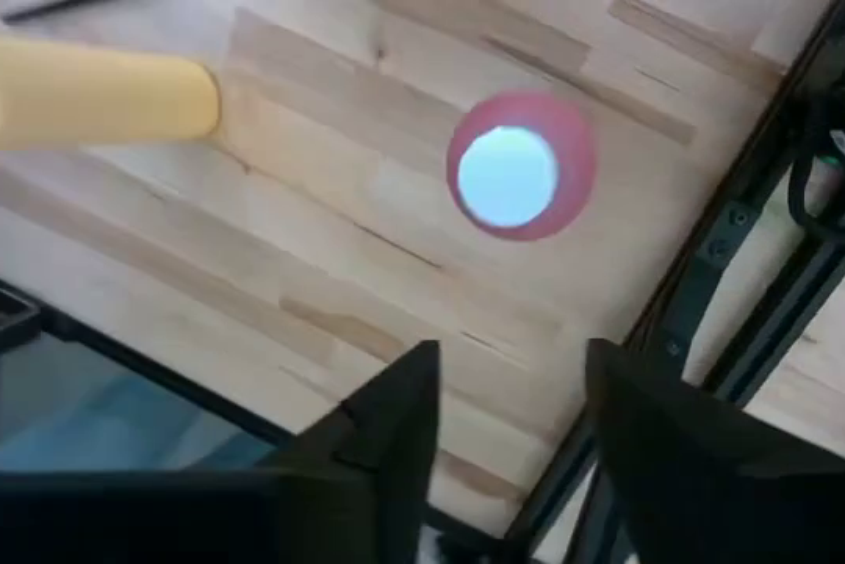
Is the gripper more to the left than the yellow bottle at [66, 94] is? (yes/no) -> No.
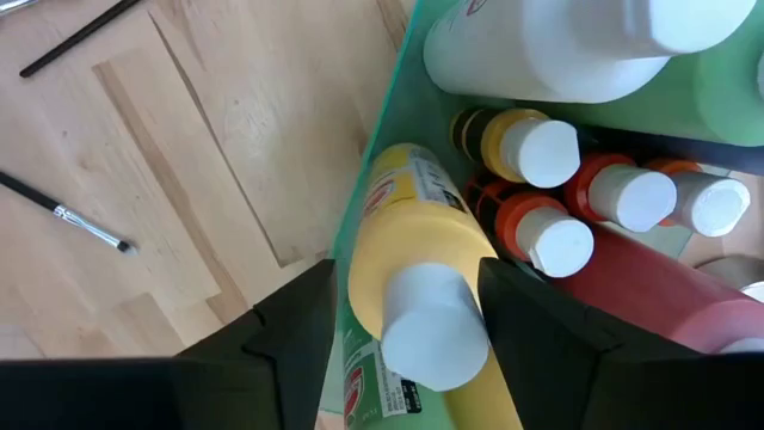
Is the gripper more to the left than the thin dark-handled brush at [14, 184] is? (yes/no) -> No.
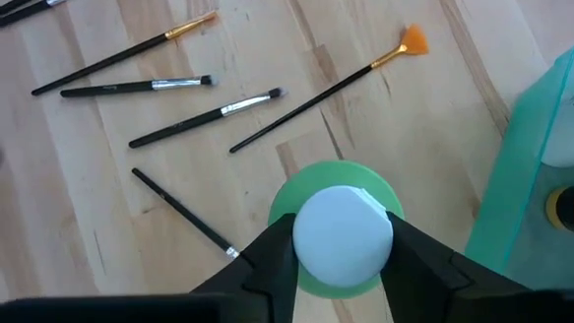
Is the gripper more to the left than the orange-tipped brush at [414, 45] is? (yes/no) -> Yes.
